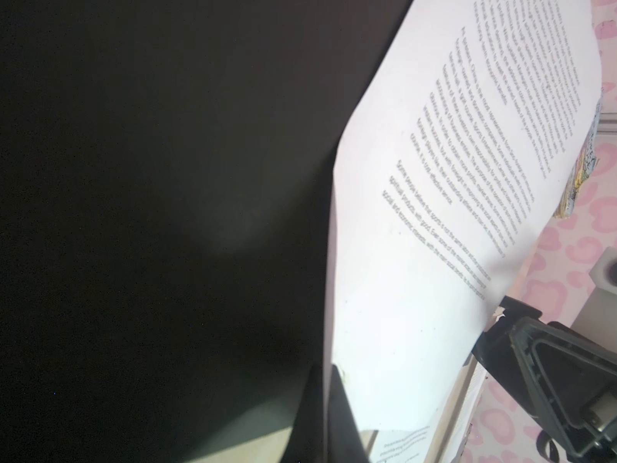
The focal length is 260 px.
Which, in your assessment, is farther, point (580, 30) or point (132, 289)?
point (580, 30)

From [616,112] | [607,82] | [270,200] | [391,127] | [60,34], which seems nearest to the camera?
[60,34]

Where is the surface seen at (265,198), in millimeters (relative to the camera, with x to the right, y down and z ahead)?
(-11, -8, 68)

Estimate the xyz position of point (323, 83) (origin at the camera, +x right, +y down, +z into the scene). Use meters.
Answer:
(0.004, -0.037, 0.070)

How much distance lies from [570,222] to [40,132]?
0.823 meters

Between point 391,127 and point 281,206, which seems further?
point 391,127

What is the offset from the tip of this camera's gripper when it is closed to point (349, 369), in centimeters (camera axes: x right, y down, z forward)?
(1.4, 0.8, 2.2)

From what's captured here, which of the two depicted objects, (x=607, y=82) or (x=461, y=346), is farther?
(x=607, y=82)

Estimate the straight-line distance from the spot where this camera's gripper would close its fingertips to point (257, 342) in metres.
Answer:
0.031

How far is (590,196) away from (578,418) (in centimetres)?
63.0

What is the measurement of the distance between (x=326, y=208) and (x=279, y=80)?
0.120 feet

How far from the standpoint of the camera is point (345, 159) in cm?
8.3

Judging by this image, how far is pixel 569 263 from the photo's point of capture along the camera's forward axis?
0.553m

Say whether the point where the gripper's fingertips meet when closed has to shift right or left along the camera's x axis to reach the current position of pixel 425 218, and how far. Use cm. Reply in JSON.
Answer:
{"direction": "right", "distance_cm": 5.2}

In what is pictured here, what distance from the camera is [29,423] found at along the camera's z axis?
0.050 meters

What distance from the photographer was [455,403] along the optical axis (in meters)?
0.370

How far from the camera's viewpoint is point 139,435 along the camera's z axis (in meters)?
0.064

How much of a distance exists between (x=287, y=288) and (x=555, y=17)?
226 millimetres

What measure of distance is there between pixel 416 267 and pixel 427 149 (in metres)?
0.054

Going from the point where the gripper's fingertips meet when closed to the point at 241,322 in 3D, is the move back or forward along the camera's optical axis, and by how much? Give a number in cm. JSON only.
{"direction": "back", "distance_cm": 2.0}

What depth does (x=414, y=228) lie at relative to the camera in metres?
0.118

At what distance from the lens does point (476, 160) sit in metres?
0.137

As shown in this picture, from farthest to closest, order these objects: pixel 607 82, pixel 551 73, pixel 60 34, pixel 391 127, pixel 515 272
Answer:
pixel 607 82
pixel 515 272
pixel 551 73
pixel 391 127
pixel 60 34

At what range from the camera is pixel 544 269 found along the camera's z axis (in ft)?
1.904

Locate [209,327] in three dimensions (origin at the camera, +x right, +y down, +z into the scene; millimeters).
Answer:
(-25, 23, 68)

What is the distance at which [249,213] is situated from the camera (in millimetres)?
66

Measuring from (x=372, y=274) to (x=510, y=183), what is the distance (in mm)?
134
